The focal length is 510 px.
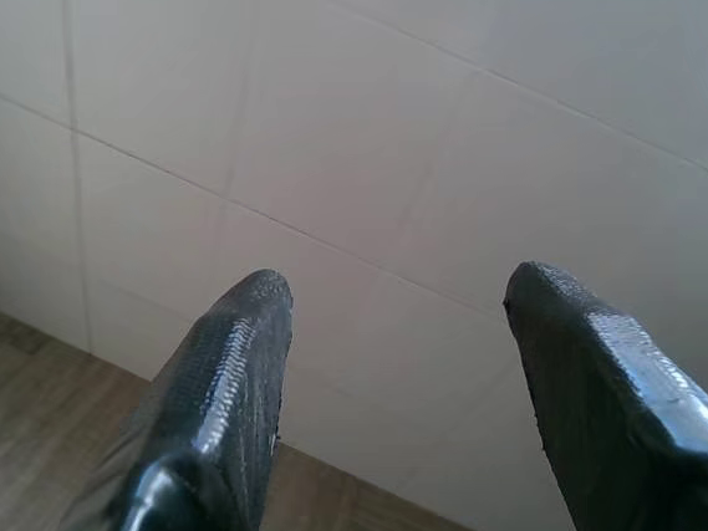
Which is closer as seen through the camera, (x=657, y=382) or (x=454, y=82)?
(x=657, y=382)

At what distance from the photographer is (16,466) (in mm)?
692

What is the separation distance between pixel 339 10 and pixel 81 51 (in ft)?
0.99

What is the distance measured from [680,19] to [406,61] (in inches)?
7.61

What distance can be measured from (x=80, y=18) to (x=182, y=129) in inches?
5.62

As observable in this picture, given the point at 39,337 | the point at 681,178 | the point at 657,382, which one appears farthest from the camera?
the point at 39,337

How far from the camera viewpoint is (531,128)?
0.41 meters

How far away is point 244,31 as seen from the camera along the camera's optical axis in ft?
1.46

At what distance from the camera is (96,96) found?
0.56 metres

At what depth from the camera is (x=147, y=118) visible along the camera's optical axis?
1.809 ft

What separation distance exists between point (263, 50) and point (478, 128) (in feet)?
0.67

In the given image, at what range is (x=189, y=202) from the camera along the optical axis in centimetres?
60.9

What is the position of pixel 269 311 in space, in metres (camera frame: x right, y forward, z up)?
(-0.014, 0.082, -0.007)

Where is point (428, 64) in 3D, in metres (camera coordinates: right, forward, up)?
(0.061, 0.405, 0.165)

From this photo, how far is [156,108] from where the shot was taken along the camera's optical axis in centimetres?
53.8

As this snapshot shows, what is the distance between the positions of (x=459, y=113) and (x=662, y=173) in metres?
0.17

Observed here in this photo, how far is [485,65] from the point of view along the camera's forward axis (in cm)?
39.0

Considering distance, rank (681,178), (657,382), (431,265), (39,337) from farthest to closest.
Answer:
1. (39,337)
2. (431,265)
3. (681,178)
4. (657,382)

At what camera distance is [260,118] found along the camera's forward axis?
1.628 ft

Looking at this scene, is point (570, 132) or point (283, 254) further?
point (283, 254)

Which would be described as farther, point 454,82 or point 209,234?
point 209,234

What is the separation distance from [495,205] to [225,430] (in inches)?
17.16

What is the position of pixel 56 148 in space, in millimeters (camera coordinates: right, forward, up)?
(-381, 639, 150)
